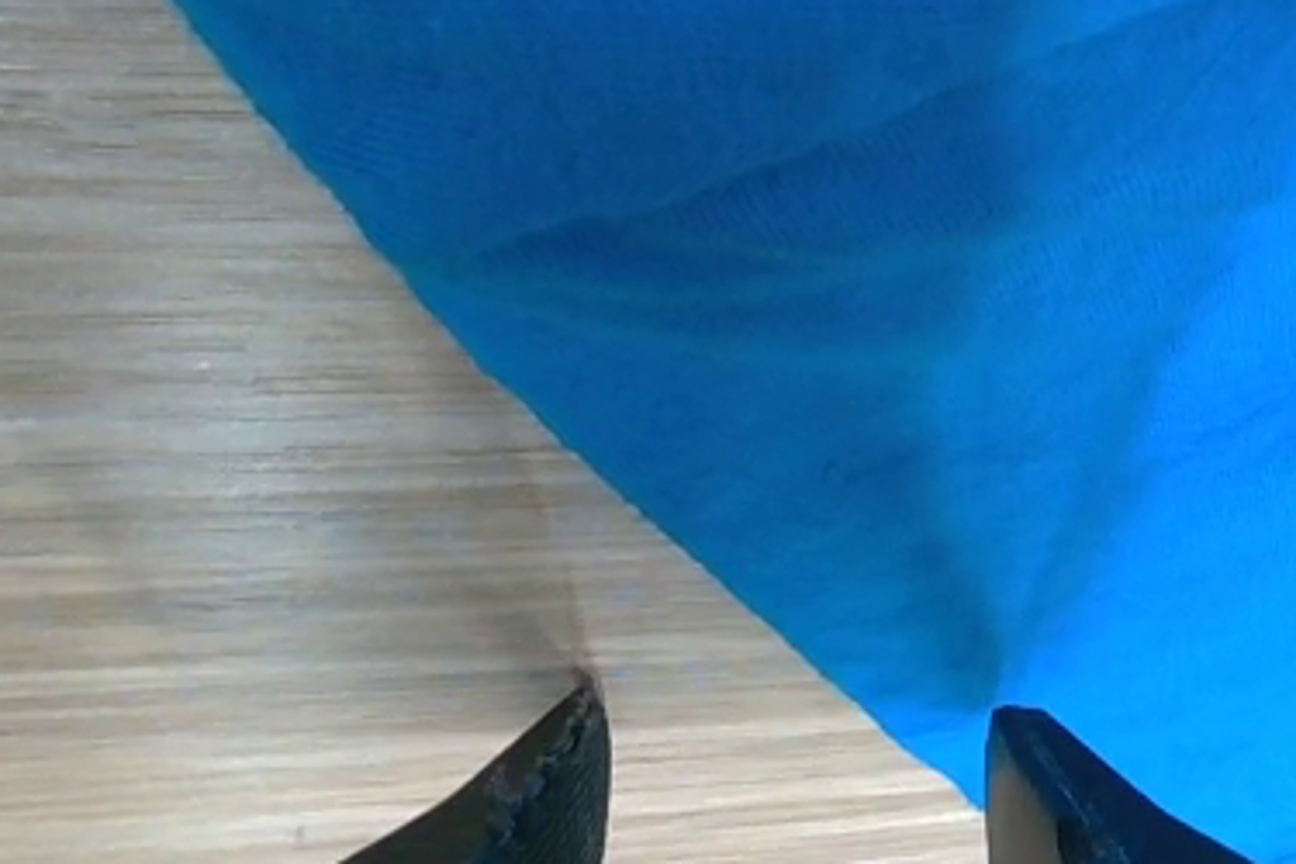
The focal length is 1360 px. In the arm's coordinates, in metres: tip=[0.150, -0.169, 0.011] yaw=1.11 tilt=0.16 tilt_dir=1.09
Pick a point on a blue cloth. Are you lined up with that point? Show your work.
Blue cloth: at (1242, 250)
Where the gripper would land: (797, 688)
Offset right in the image ≈ 0.035 m
Offset up in the image ≈ 0.060 m
Image right, in the arm's axes = (cos(yaw), sin(yaw)) = (cos(1.11), sin(1.11)) = (0.445, 0.896)
Image up, in the arm's axes = (-sin(yaw), cos(yaw)) = (-0.896, 0.445)
Move = offset right * image right + offset up * image up = 0.035 * (0.445, 0.896) + 0.060 * (-0.896, 0.445) = (-0.038, 0.058) m
Target = tip + move = (0.150, -0.169) + (-0.038, 0.058) = (0.112, -0.111) m
Distance to move = sqrt((-0.038)^2 + 0.058^2) = 0.069 m
Lined up (within 0.02 m)? 0.069 >= 0.02, so no
